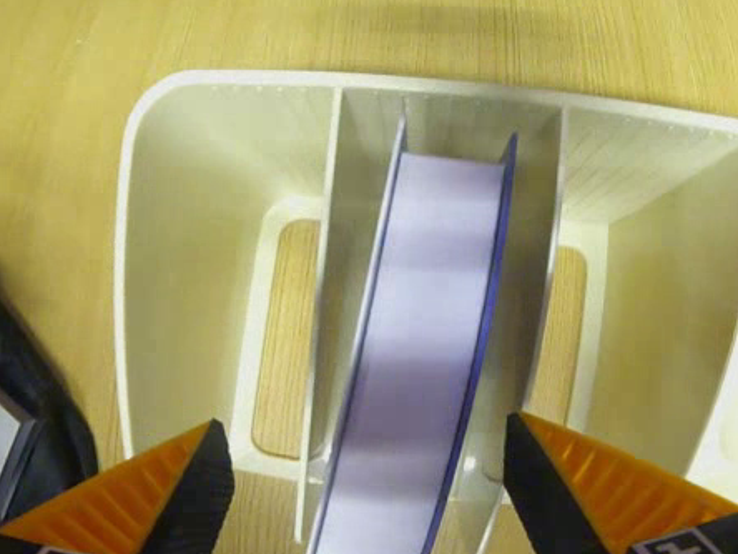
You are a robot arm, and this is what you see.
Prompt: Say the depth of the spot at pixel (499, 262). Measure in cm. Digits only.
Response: 12.2

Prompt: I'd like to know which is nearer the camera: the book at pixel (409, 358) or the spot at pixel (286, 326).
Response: book at pixel (409, 358)

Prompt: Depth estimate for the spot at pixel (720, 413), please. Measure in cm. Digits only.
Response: 17.0

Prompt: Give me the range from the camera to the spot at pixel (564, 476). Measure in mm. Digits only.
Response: 110

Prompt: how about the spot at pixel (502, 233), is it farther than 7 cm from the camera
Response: yes

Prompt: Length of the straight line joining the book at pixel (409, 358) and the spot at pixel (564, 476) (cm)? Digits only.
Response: 4.9

